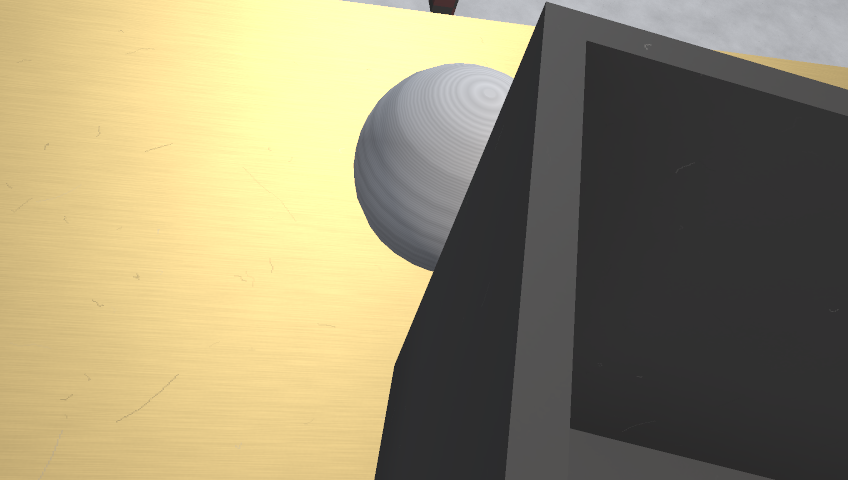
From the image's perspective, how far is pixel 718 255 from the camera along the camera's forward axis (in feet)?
0.739

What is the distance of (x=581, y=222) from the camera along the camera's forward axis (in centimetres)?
22.3

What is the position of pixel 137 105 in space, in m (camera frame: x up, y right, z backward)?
(0.039, -0.084, -0.318)

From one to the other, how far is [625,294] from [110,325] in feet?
0.413

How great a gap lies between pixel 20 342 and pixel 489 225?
13.1 centimetres

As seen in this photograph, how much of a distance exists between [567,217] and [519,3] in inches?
63.96

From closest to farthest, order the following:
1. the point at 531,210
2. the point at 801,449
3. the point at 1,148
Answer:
the point at 531,210 < the point at 801,449 < the point at 1,148

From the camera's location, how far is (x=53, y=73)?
318 millimetres

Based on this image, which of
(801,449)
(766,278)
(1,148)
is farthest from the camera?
(1,148)

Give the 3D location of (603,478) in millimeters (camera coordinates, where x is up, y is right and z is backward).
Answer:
(-60, 45, -273)

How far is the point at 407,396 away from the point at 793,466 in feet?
0.359

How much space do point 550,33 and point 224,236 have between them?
13.6 centimetres

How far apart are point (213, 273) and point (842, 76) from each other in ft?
0.865

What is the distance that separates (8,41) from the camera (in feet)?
1.055

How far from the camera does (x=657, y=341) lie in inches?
9.80

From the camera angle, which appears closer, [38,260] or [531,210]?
[531,210]

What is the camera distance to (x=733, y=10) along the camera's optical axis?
6.160ft

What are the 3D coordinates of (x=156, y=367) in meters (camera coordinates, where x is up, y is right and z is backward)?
(-0.031, -0.065, -0.265)

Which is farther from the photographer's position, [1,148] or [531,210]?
[1,148]

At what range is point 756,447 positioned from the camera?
0.276 m

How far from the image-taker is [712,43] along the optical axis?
1799 mm

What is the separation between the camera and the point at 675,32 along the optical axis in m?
1.792
